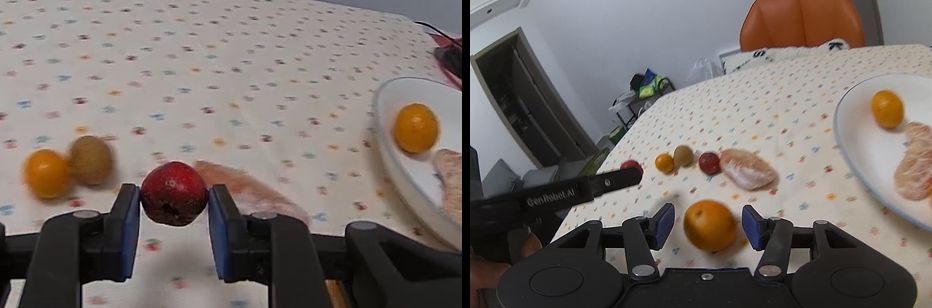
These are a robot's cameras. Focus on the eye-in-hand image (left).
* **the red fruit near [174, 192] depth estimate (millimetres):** 150
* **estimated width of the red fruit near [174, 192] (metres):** 0.023
